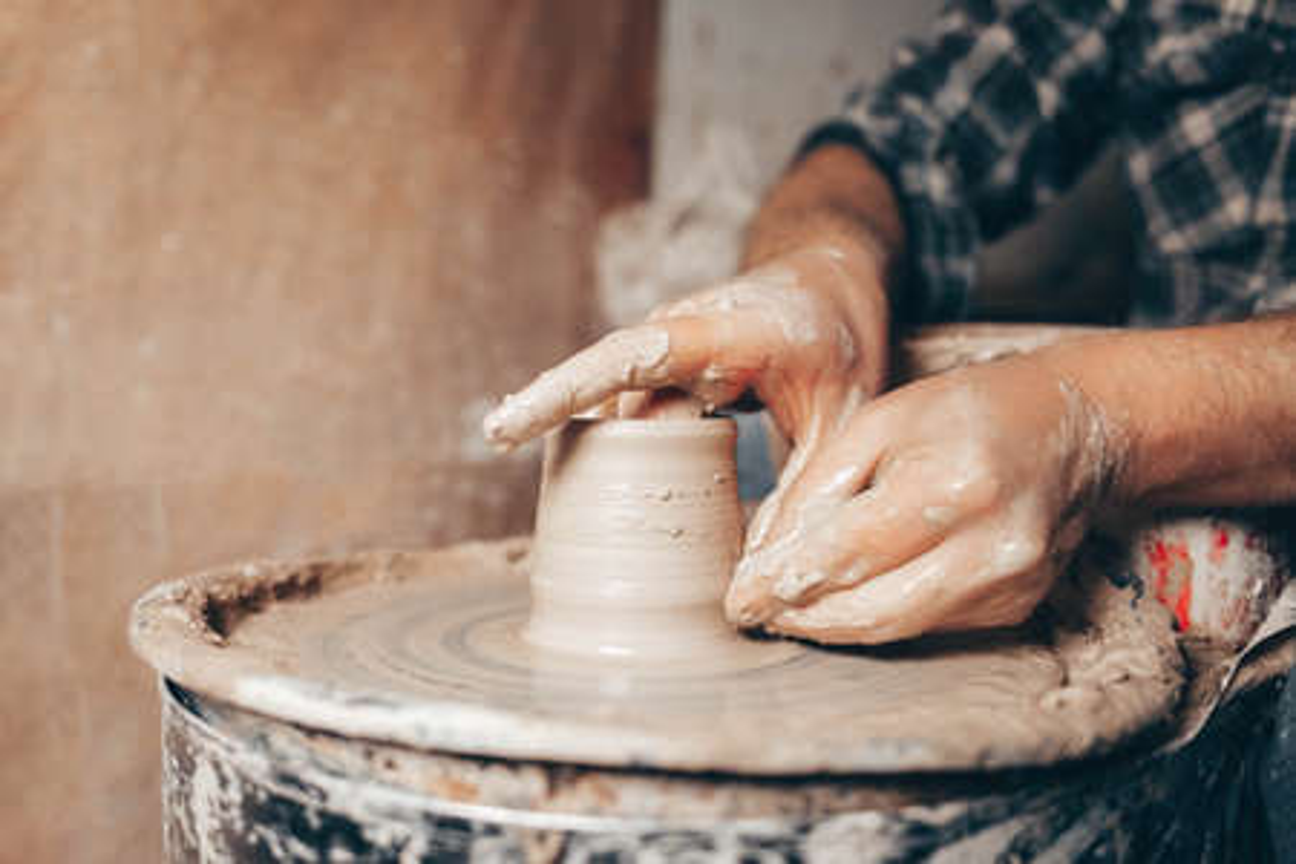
[request] Judging by the image, how wide do you think the white clay pot at <635, 540> is in cm? Answer in JSON.
[reply] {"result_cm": 7.0}
[request] At what distance from the camera does the white clay pot at <635, 540> appear in cm? Answer in JSON.
[reply] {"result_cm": 59.9}
